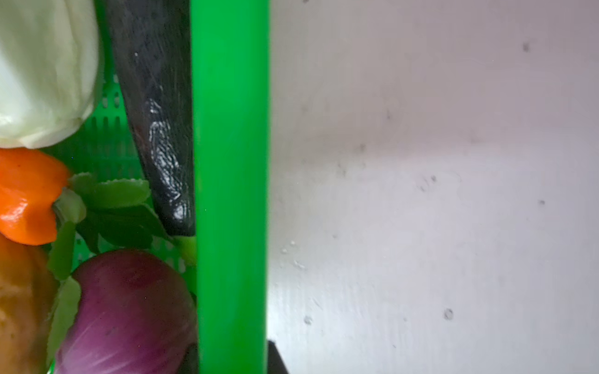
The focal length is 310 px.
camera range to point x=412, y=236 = 18.5 cm
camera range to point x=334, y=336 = 18.9 cm
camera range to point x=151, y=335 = 10.6 cm
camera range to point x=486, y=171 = 18.4 cm
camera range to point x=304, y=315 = 18.5 cm
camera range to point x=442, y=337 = 19.5 cm
